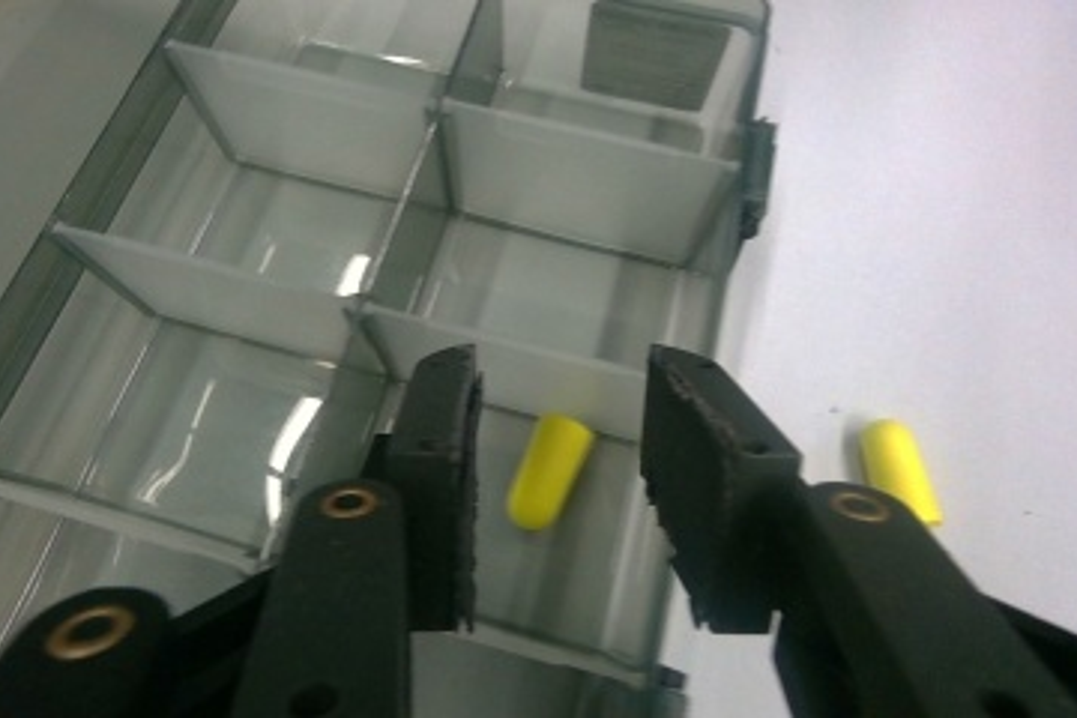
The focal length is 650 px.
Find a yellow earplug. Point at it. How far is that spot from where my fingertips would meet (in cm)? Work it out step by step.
Where the fingertips would meet: at (561, 402), depth: about 11.4 cm
Yellow earplug: at (548, 471), depth: about 13.8 cm
Ahead = object depth - fingertip depth = 13.8 - 11.4 = 2.4 cm
Right of the fingertips: about 0.0 cm
Down from the fingertips: about 1.6 cm
Total distance = sqrt(ahead^2 + right^2 + down^2) = sqrt(2.4^2 + 0.0^2 + 1.6^2) = 2.9 cm
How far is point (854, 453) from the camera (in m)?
0.154
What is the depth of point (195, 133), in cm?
17.9
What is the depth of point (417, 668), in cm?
13.7
